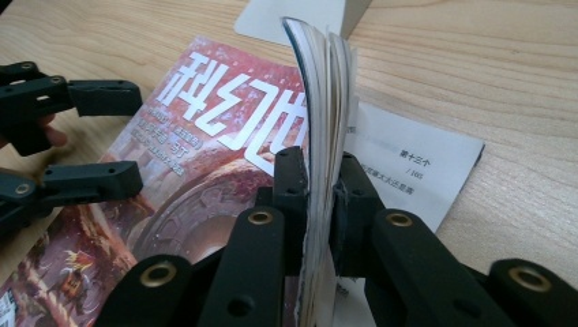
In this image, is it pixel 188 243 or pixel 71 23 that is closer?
pixel 188 243

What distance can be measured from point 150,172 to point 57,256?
0.076 m

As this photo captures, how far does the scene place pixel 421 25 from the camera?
0.146 m

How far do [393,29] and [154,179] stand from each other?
15.2cm

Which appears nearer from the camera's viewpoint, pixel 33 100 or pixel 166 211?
pixel 166 211

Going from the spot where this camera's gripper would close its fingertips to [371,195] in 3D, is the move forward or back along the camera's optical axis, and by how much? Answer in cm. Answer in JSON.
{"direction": "back", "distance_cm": 4.0}

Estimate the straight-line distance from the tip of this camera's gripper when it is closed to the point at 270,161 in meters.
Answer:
0.035

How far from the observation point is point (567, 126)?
10.8 centimetres

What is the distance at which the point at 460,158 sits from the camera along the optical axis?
11.7 cm

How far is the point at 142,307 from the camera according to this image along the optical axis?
0.153 ft

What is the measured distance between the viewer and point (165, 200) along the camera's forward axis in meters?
0.158

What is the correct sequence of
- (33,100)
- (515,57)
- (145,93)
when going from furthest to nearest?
(145,93)
(33,100)
(515,57)

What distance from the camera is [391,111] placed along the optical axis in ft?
0.443

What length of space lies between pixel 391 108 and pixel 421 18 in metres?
0.052

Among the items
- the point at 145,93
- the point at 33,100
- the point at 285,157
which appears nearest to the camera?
the point at 285,157

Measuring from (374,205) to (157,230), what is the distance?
0.122 metres

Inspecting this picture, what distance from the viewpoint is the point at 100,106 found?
7.66 inches

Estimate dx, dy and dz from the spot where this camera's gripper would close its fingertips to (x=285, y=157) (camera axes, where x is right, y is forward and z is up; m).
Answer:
(-0.010, -0.012, 0.009)

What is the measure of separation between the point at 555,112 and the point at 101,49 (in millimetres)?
314

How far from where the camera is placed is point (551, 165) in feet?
0.344

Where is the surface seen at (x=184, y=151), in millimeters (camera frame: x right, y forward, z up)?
(-58, 165, 6)

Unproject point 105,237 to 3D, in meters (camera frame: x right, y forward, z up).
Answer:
(-0.102, 0.165, -0.042)

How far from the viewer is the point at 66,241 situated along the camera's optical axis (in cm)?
17.6

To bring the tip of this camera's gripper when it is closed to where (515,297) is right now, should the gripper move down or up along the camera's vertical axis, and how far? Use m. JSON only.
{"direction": "down", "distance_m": 0.017}

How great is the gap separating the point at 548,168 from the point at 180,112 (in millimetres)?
178

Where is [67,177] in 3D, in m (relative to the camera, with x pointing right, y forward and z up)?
(-0.113, 0.150, -0.007)

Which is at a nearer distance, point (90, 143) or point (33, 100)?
point (33, 100)
